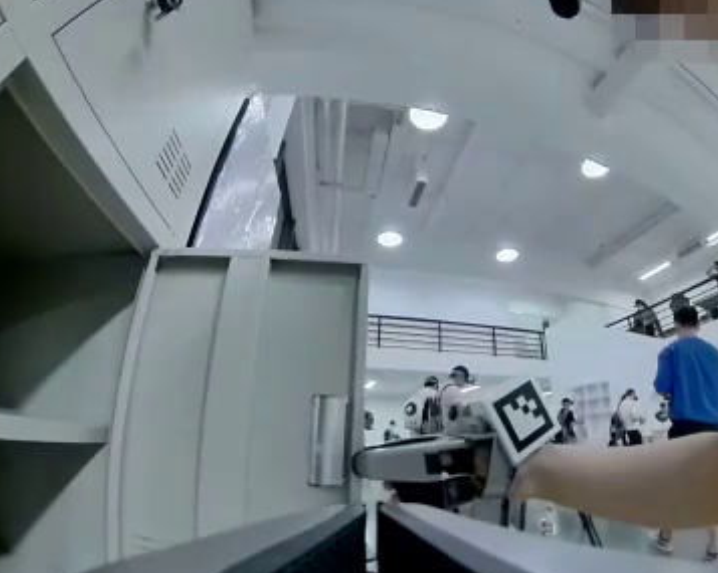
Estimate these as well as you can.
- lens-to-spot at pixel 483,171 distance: 4.51 metres.
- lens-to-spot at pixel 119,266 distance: 0.35 metres.
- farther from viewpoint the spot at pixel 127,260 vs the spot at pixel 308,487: The spot at pixel 127,260.
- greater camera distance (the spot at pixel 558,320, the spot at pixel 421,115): The spot at pixel 558,320.
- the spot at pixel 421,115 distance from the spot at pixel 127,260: 4.40 metres.
